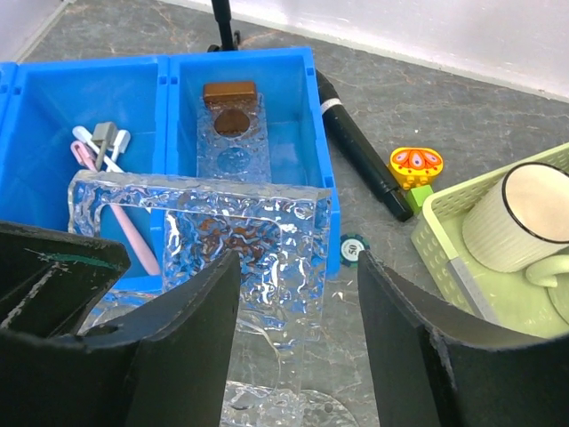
Which has the larger distance to the camera, the surface at (x=354, y=31) or the surface at (x=449, y=342)? Answer in a sentence.
=> From the camera's viewpoint, the farther of the surface at (x=354, y=31) and the surface at (x=449, y=342) is the surface at (x=354, y=31).
Camera-to-surface at (x=543, y=144) range? Answer in a sentence.
=> The camera is separated from the surface at (x=543, y=144) by 19.6 inches.
What's the spatial distance between the surface at (x=354, y=31) and the surface at (x=543, y=144)? Answer in a sentence.
=> The distance of the surface at (x=354, y=31) from the surface at (x=543, y=144) is about 12.4 inches.
Guess how far the surface at (x=565, y=230) is from the lens. Answer in a sentence.
=> The camera sees the surface at (x=565, y=230) at a depth of 13.5 inches.
Report the depth value at the surface at (x=39, y=47). Answer in a sentence.
=> The estimated depth of the surface at (x=39, y=47) from the camera is 22.4 inches.
